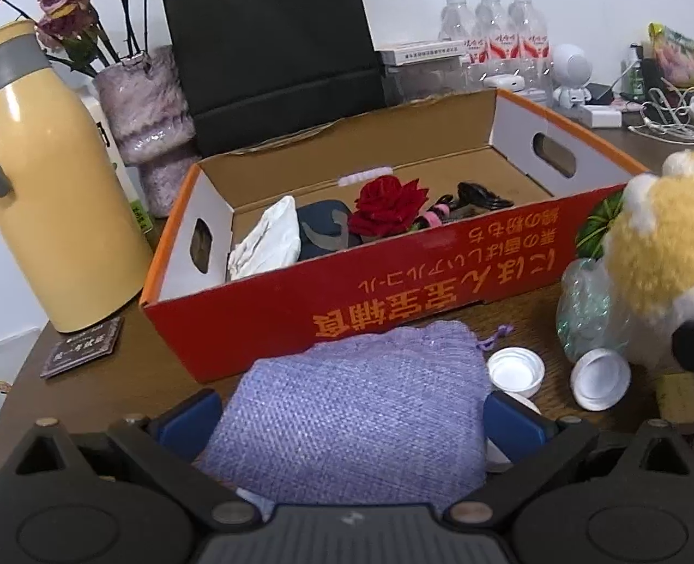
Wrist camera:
**Work out how far the yellow thermos seen at (48, 188) is from the black paper bag seen at (276, 29). Use m.**
0.331 m

**Now determine: pixel (131, 325) or the small wooden block seen at (681, 394), which is farther from the camera?**
pixel (131, 325)

**What is the Euclidean distance between the plush seen at (681, 243) and the small wooden block seen at (681, 394) (m)?**
0.102 m

